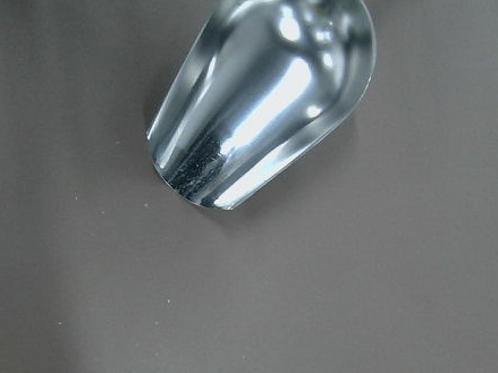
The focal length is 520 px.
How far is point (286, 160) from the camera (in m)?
0.315
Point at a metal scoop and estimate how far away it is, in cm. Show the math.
Location: (266, 100)
Endpoints: (193, 43), (328, 133)
Size in the image = √((328 − 193)² + (133 − 43)²) = 162 px
Physical size ≈ 9.5 cm
Depth = focal length × physical size / size in the image = 520 × 9.5 / 162 = 30.5 cm
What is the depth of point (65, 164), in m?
0.331
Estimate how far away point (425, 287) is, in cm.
35.3
